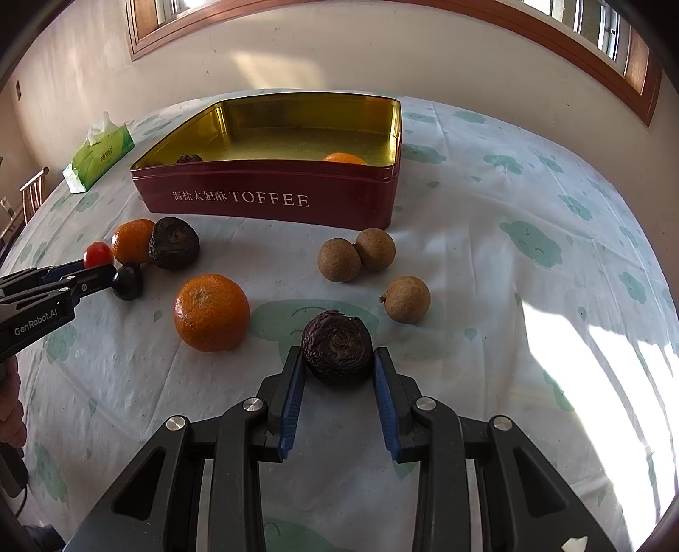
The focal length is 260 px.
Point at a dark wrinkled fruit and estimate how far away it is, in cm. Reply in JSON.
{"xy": [335, 342], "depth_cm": 10.9}
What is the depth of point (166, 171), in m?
0.158
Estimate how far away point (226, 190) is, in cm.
16.8
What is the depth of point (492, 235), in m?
0.176
